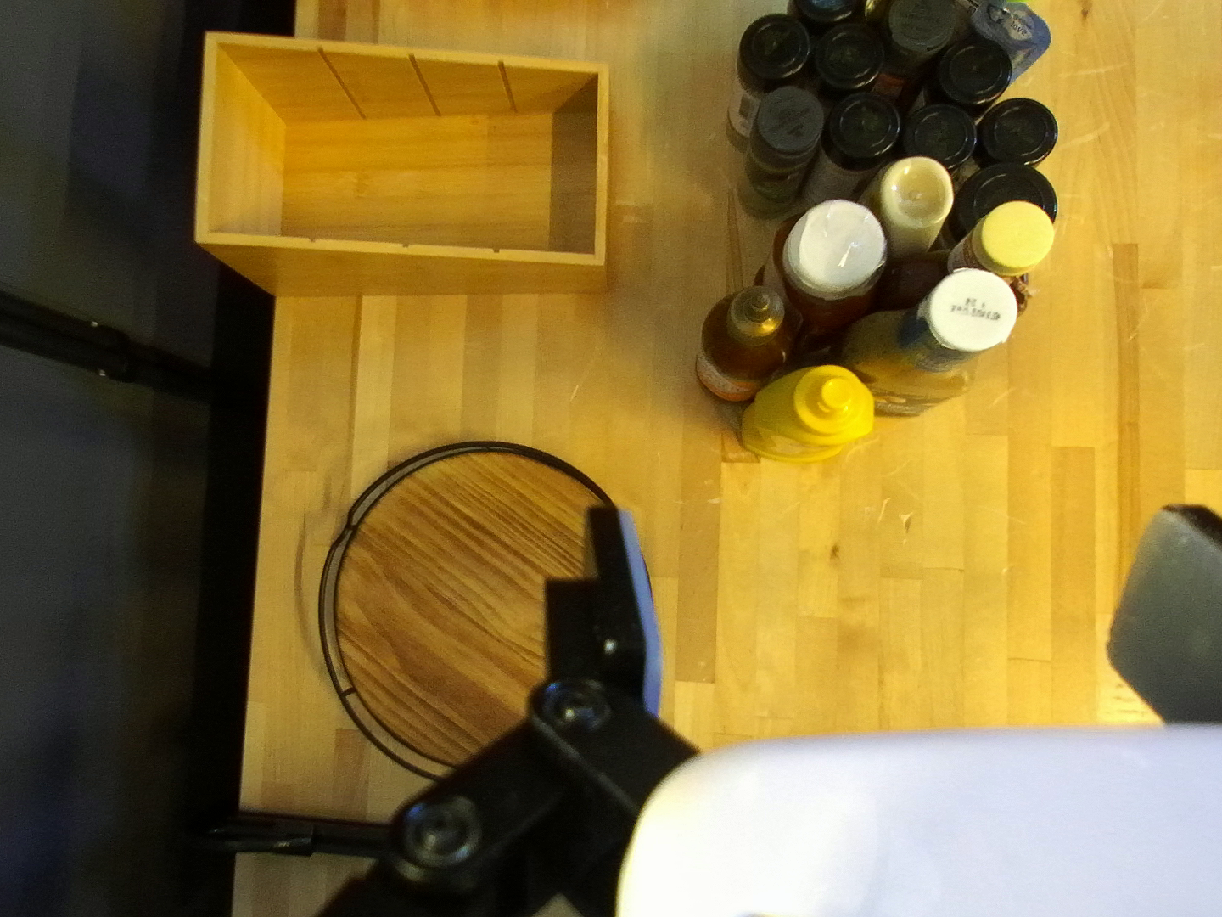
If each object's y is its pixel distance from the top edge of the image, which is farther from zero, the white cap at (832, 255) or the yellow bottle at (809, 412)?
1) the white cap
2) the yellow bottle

2)

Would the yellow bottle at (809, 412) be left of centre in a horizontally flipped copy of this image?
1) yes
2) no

1)

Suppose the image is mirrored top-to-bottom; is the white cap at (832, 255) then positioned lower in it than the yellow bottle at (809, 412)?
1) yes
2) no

1)

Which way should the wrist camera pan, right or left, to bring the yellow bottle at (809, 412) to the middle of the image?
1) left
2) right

2)

